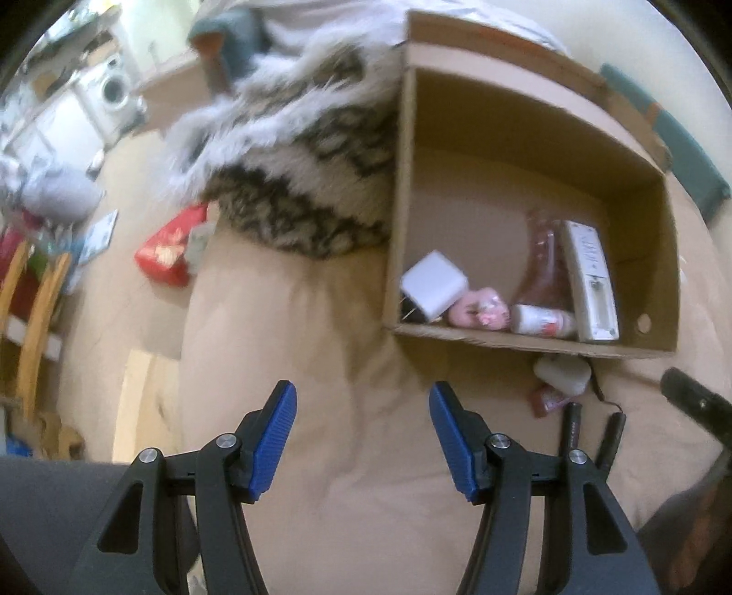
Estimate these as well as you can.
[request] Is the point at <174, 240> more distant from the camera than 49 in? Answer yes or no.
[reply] no
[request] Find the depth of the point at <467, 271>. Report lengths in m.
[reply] approximately 0.234 m
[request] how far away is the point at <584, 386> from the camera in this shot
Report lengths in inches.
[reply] approximately 7.2 in
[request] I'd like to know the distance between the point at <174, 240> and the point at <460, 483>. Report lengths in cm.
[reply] approximately 94.9 cm
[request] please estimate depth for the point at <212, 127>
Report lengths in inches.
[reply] approximately 9.3 in
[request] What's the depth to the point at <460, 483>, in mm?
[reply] approximately 68 mm
